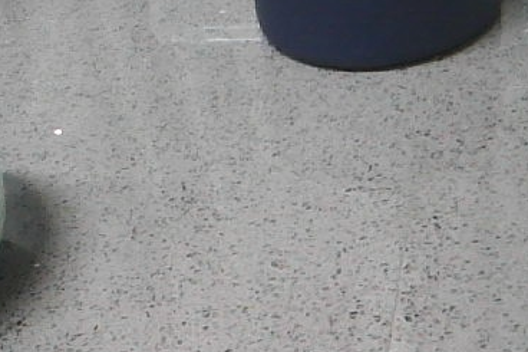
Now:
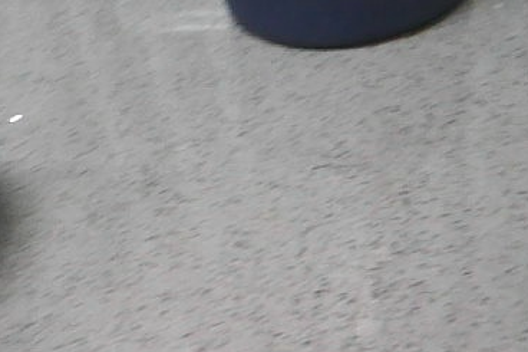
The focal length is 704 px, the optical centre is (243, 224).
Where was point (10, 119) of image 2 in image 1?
[53, 133]
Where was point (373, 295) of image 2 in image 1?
[407, 318]
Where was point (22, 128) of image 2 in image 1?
[64, 142]
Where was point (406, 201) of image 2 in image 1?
[438, 226]
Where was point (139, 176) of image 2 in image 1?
[179, 192]
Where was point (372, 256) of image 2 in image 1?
[405, 280]
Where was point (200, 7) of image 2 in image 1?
[234, 25]
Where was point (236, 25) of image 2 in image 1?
[268, 44]
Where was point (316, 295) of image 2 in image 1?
[351, 316]
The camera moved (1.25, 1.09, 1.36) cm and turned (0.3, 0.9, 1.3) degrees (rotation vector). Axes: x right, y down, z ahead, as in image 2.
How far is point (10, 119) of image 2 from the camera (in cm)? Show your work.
Match in image 1: (53, 133)
Lens distortion: small
Corrected for the turn = (53, 133) rotated by (-0.3, -0.9, -1.3) degrees = (39, 141)
Disparity in x = 39 - 10 = 29 px
Pixels from centre = 39 - 243 = -204 px
Depth = (focal length · move right - pixels from centre · move ahead) / disparity = (704 · 1.25 - (-204) · 1.36) / 29 = (880 - (-277.44)) / 29 = 1157.44 / 29 = 39.9 cm
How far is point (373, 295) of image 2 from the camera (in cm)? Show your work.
Match in image 1: (407, 318)
Lens distortion: small
Corrected for the turn = (407, 318) rotated by (-0.3, -0.9, -1.3) degrees = (398, 318)
Disparity in x = 398 - 373 = 25 px
Pixels from centre = 398 - 243 = 155 px
Depth = (focal length · move right - pixels from centre · move ahead) / disparity = (704 · 1.25 - 155 · 1.36) / 25 = (880 - 210.8) / 25 = 669.2 / 25 = 26.8 cm
